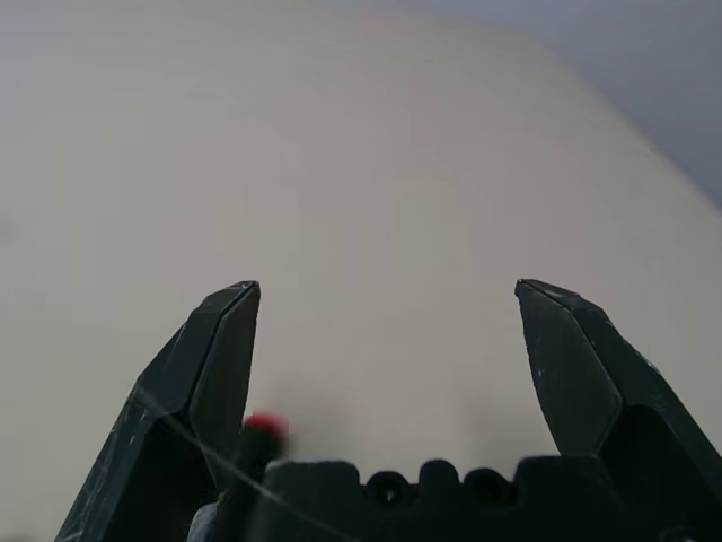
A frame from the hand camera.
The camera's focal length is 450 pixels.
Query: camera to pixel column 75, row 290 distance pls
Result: about 0.195 m
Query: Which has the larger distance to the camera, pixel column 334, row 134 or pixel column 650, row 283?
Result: pixel column 334, row 134
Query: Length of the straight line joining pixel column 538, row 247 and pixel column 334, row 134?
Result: about 0.183 m
